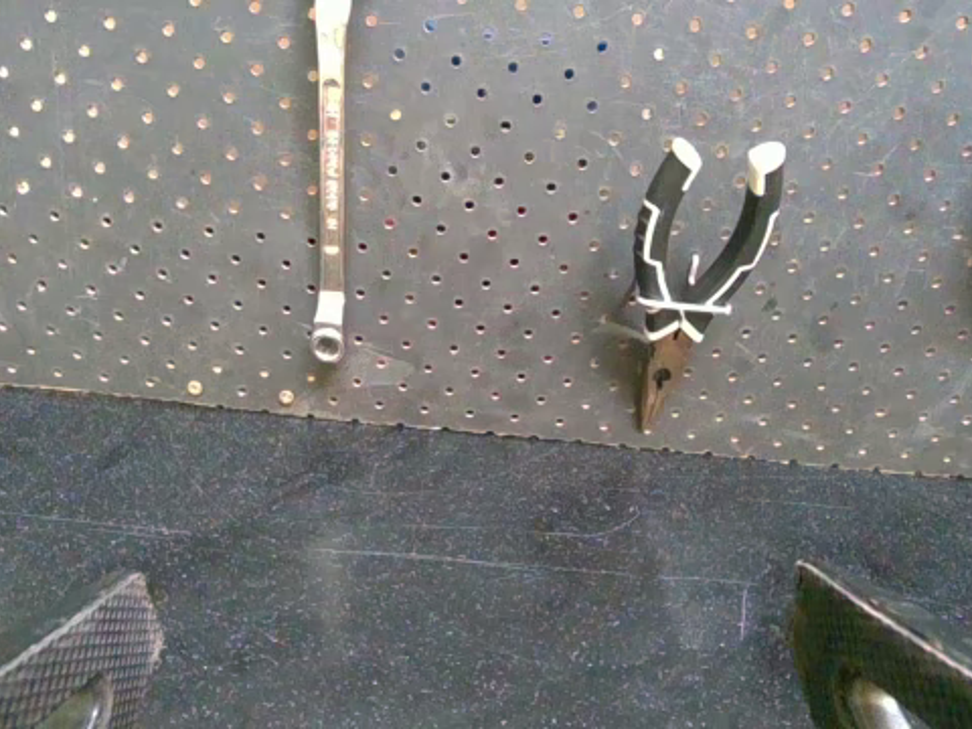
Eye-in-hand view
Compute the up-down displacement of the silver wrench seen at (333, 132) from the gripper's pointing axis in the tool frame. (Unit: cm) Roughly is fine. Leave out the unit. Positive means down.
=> -4
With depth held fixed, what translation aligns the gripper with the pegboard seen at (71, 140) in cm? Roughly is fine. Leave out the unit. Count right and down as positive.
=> -20, -3
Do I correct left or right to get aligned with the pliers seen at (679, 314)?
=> right
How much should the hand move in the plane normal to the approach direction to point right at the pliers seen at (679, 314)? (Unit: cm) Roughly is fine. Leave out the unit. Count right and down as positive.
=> 9, 4
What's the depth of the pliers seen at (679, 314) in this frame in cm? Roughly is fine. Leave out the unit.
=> 31
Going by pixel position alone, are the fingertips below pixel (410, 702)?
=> no
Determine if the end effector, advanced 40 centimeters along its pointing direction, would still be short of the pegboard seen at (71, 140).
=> no
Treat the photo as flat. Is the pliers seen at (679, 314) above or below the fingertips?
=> above
